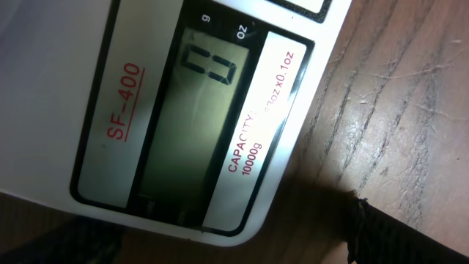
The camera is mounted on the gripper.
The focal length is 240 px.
Robot, how far are your fingertips from the scale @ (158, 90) in inches? Roughly is fine.
2 inches.
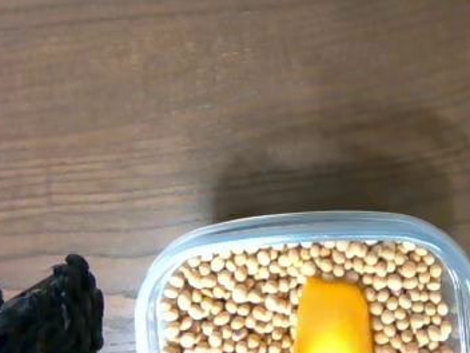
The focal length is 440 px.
Robot, how far are your fingertips from the yellow scoop in inches? Roughly is fine.
4 inches.
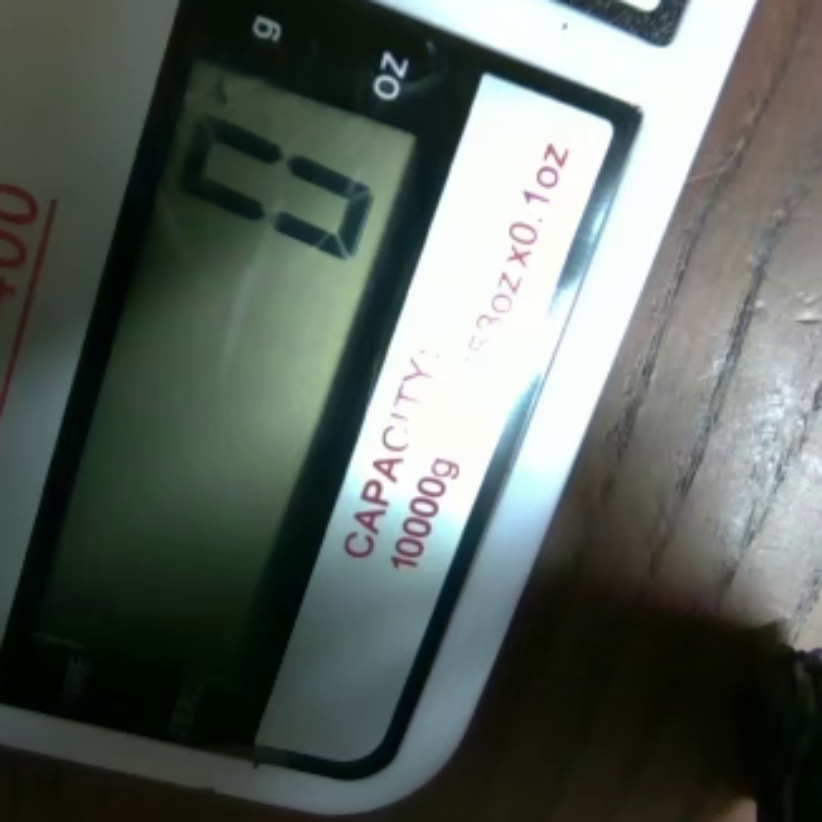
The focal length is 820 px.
Robot, how far are your fingertips from the scale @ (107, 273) in inches? Roughly is fine.
2 inches.
